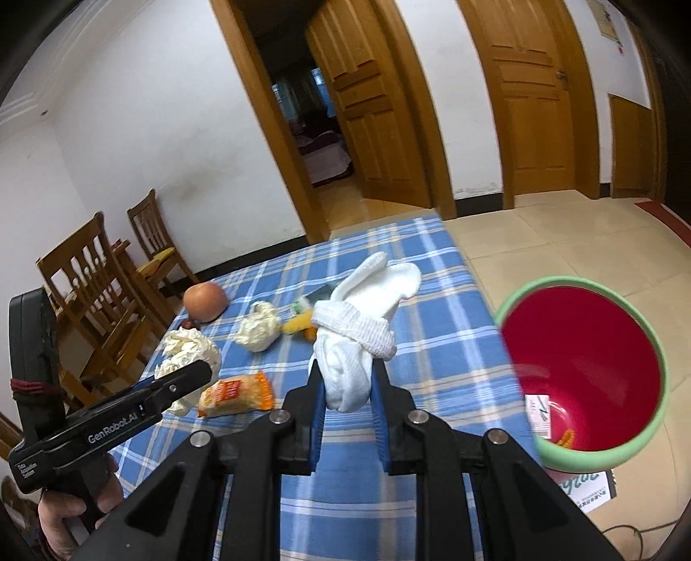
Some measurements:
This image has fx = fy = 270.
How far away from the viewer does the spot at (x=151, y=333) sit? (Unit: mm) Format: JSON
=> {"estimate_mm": 1070}
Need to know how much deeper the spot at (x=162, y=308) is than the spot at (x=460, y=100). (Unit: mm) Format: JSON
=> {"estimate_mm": 240}
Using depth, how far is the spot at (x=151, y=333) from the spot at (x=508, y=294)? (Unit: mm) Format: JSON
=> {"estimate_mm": 1677}
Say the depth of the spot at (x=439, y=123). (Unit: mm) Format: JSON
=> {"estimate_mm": 1180}
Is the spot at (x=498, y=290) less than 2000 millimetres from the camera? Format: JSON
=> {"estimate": true}
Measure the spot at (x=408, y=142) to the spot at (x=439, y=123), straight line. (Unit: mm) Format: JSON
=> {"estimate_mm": 358}
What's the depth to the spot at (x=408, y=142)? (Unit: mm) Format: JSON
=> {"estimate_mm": 1515}
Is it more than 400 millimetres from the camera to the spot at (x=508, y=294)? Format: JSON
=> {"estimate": true}
